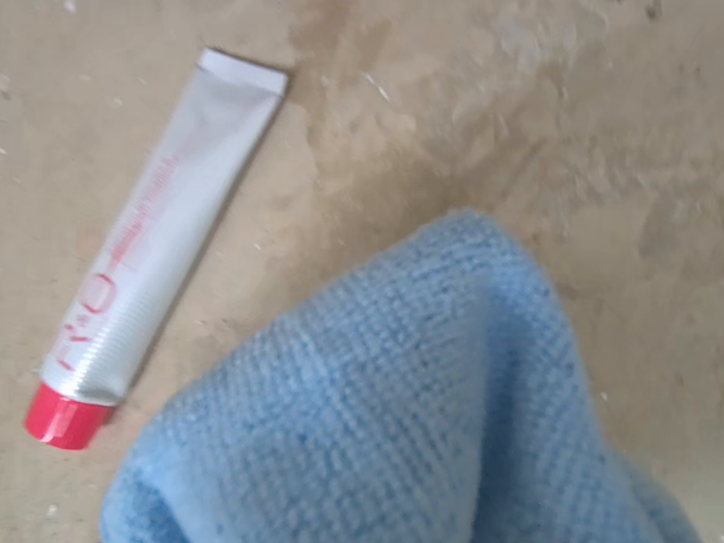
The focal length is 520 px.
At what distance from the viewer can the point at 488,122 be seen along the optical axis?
0.187m

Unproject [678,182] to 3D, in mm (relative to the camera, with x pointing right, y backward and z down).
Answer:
(96, -164, -25)

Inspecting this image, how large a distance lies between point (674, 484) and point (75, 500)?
23.0cm

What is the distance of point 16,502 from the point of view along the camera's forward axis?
23.4 cm

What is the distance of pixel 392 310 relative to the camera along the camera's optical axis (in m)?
0.080

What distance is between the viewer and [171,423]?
0.083 meters

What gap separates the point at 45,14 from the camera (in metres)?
0.277

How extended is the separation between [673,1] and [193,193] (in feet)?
0.578

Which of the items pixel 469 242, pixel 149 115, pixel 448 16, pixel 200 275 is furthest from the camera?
pixel 149 115

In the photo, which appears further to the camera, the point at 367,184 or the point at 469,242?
the point at 367,184

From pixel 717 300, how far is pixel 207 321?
0.582 feet

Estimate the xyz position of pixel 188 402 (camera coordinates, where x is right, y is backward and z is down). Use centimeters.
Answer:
(-2.8, -8.4, 2.0)

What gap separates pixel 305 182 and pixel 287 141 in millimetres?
19

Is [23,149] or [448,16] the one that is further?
[23,149]

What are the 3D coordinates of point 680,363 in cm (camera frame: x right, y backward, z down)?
(9.3, -15.6, 2.6)

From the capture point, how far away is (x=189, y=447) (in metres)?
0.079

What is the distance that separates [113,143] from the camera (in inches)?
9.70

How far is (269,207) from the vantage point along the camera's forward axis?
212 mm

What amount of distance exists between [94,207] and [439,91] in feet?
0.543

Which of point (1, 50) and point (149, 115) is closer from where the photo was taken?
point (149, 115)

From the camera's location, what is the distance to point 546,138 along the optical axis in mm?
179

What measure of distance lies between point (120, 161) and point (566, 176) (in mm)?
193

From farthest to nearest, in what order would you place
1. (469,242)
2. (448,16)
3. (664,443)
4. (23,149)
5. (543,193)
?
1. (23,149)
2. (448,16)
3. (543,193)
4. (664,443)
5. (469,242)
